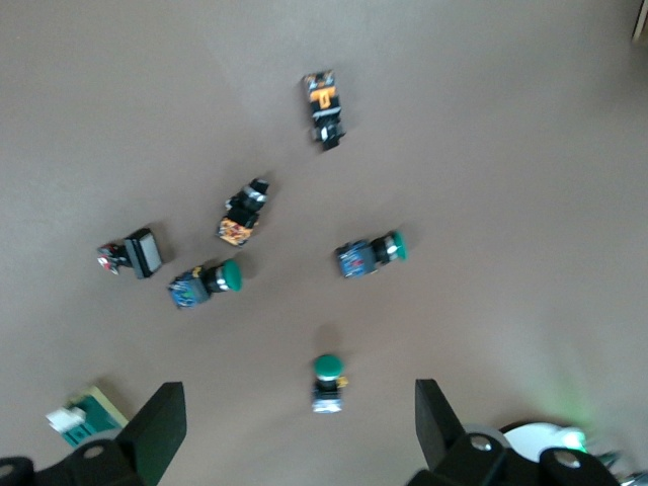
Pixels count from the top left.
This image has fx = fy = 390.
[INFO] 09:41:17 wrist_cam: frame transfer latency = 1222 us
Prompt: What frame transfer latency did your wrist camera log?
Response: The logged frame transfer latency was 1222 us.

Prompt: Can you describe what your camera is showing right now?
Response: I'm looking at a plain grey-beige surface with several small switch- or button-like parts scattered across it, and dark gripper parts at the bottom edge.

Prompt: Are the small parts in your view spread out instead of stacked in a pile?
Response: Yes, they are spread out over the surface.

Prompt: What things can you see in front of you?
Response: I can see three small parts with green caps, a few mostly black parts, a teal and white item at the lower left, a white rounded object with a green glow at the lower right, and black gripper fingers.

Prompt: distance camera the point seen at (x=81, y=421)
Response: ~47.8 cm

